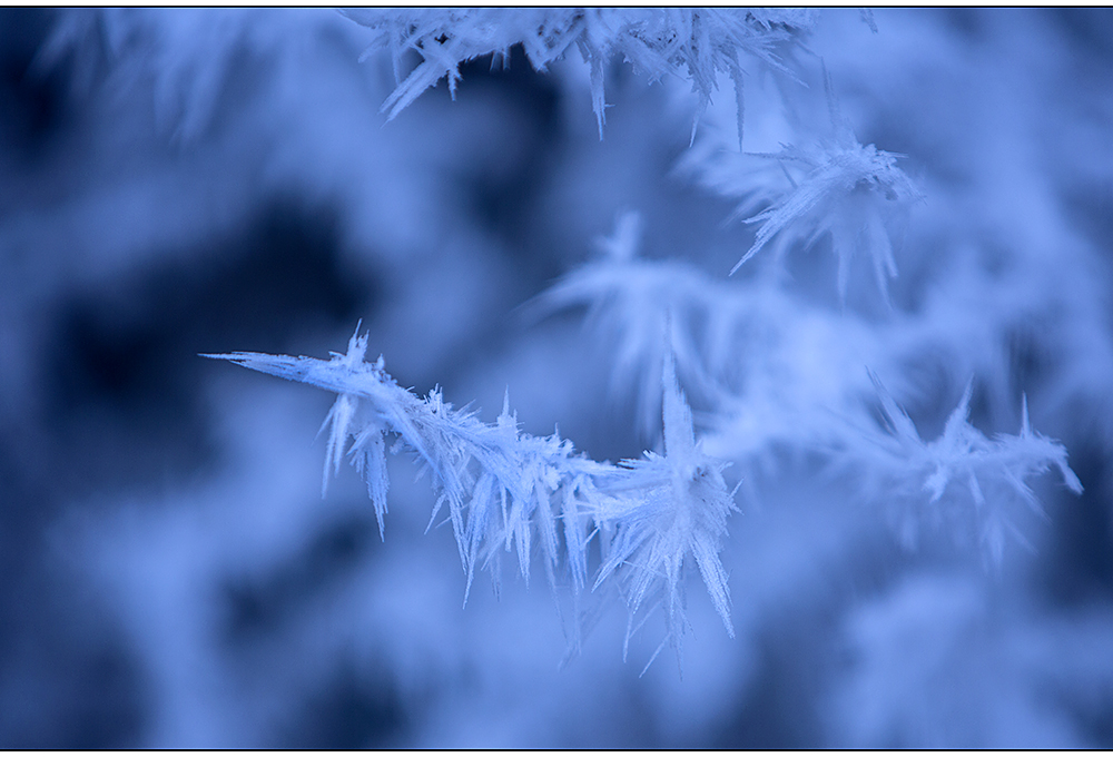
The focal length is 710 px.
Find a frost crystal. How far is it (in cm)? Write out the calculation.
Pixel: (957, 472)
Opposite edges: (846, 452), (1080, 492)
Size in the image = √((1080 − 846)² + (492 − 452)²) = 237 px
True size ≈ 3.2 cm
Distance = focal length × true size / size in the image = 710 × 3.2 / 237 = 9.6 cm
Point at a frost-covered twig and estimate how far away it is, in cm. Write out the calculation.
Pixel: (535, 482)
Opposite edges: (215, 357), (718, 553)
Size in the image = √((718 − 215)² + (553 − 357)²) = 540 px
True size ≈ 6.1 cm
Distance = focal length × true size / size in the image = 710 × 6.1 / 540 = 8.0 cm
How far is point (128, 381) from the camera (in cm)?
10.5
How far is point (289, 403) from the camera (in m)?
0.10
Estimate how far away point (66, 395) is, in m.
0.10
